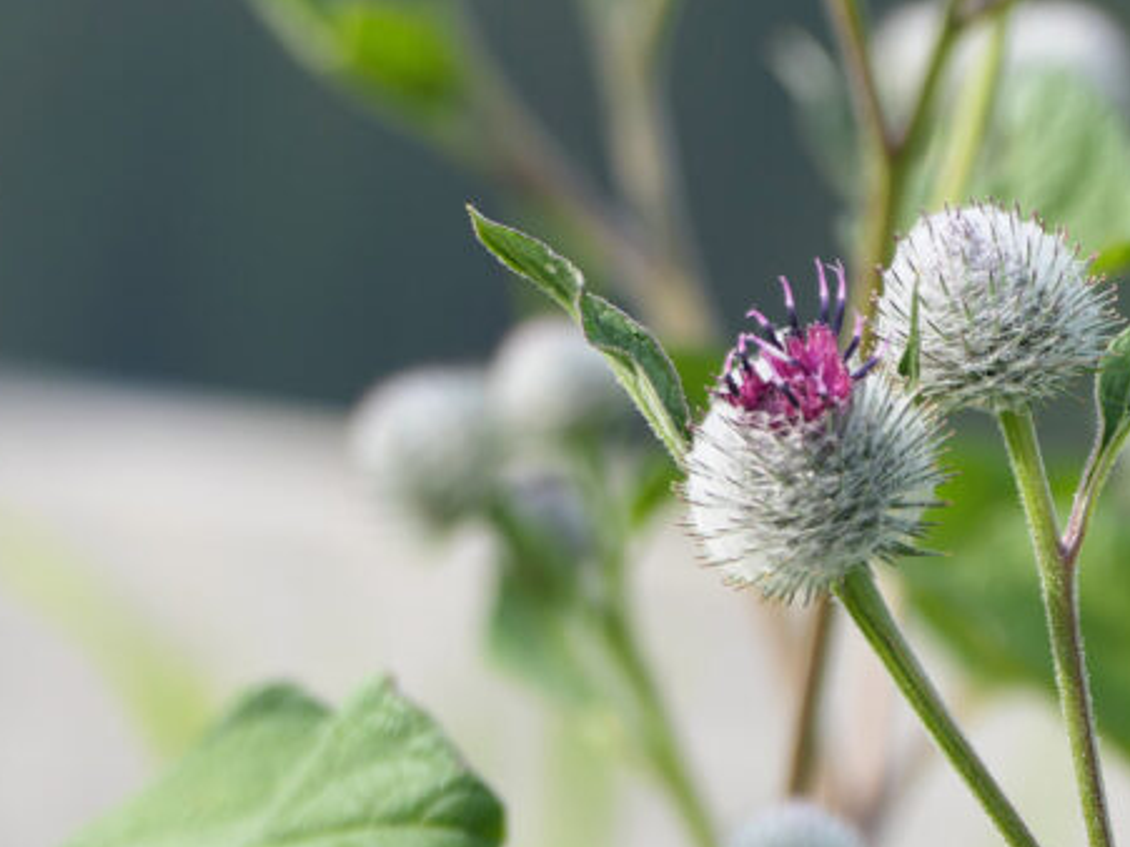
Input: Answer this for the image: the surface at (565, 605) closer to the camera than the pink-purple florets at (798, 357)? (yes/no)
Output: No.
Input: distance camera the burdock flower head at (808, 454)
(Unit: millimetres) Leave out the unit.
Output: 308
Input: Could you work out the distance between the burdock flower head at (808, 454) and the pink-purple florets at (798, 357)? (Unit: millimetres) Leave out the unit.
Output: 9
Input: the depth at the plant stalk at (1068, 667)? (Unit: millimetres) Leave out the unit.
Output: 302
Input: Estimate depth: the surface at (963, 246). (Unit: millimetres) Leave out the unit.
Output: 322
